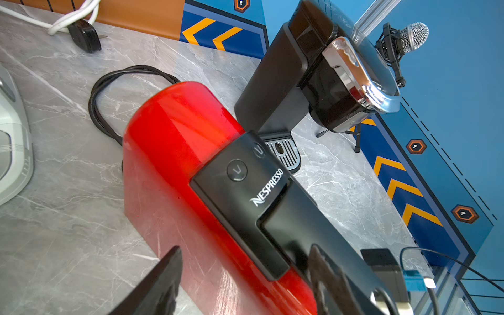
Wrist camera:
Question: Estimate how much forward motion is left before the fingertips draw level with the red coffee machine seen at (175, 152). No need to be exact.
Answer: Still 0.03 m.

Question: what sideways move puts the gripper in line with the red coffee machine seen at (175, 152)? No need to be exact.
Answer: 0.04 m left, roughly.

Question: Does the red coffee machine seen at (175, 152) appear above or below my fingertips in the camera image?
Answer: In the camera image, the red coffee machine seen at (175, 152) is above the fingertips.

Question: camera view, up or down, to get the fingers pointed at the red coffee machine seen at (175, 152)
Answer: Shift up, then it points at the red coffee machine seen at (175, 152).

